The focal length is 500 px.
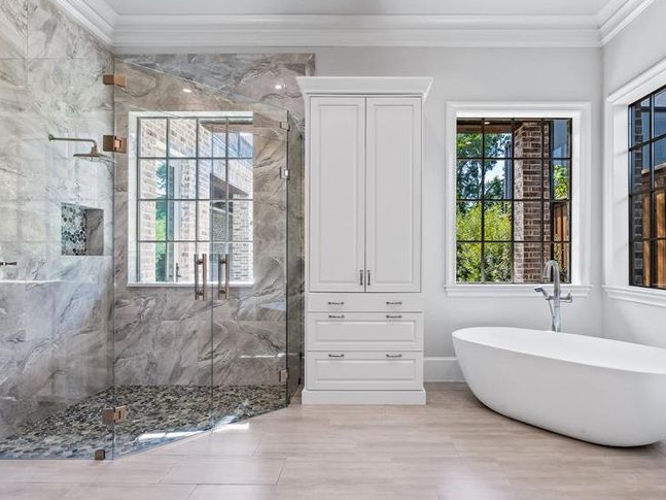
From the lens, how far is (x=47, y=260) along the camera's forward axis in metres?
3.00

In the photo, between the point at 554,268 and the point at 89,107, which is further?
the point at 554,268

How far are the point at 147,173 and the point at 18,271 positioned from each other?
891 millimetres

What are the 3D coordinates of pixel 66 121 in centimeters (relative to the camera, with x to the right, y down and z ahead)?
(-155, -75, 303)

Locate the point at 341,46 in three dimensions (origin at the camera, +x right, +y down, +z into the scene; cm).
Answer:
(7, -164, 408)

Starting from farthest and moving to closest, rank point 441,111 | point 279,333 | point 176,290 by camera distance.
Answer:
point 441,111, point 279,333, point 176,290

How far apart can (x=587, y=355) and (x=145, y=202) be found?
9.93 feet

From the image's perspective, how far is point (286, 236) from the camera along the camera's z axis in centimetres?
343

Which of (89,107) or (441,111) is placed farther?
(441,111)

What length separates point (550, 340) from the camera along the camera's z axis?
3596 mm

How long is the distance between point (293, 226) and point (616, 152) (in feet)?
8.46

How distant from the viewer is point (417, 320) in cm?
350

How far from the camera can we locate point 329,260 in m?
3.51

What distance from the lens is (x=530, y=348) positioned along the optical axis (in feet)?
11.9

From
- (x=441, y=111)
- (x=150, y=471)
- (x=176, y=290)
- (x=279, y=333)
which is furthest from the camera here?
(x=441, y=111)

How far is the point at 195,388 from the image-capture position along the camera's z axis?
298 cm

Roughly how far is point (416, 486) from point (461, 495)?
20 centimetres

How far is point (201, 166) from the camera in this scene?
2996 millimetres

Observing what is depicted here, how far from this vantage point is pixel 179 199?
9.56ft

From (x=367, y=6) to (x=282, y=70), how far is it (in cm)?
83

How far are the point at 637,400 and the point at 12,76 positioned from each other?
3.71m

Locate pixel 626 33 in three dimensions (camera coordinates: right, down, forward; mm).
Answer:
(2192, -1614, 3624)

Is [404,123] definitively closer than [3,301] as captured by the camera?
No
